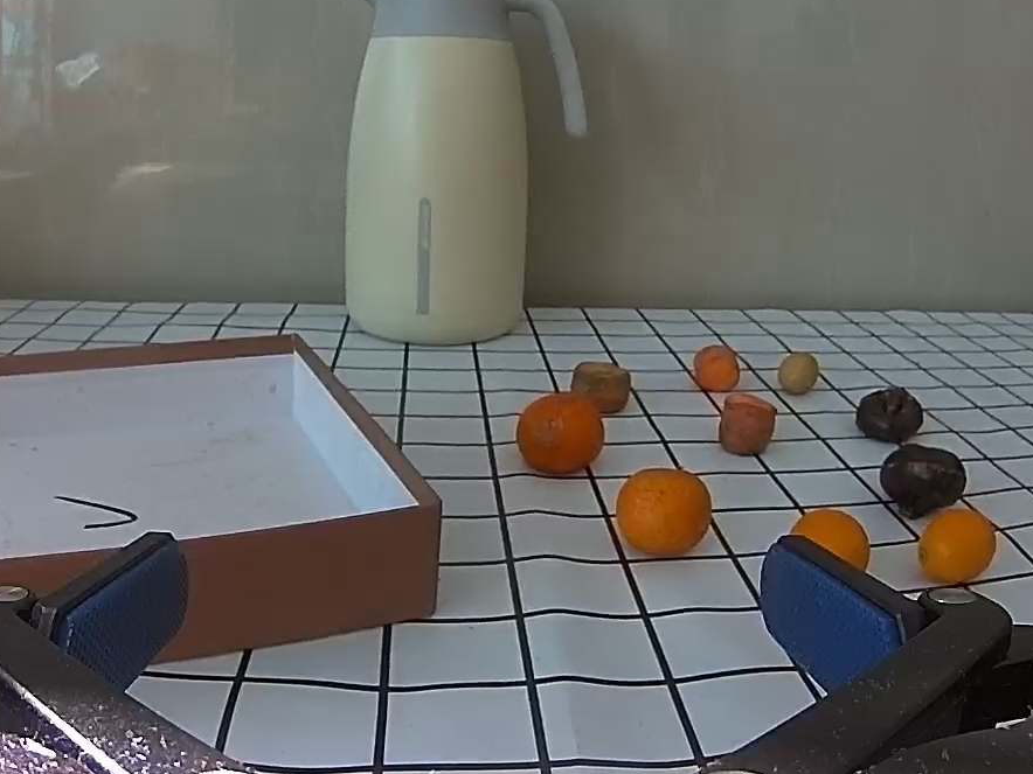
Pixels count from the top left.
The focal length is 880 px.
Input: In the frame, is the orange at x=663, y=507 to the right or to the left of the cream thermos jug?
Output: right
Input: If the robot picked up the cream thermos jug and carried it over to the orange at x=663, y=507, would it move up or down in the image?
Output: down
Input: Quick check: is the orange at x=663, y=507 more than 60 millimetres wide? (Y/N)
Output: N
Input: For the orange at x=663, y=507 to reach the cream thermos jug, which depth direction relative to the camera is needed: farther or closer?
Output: farther
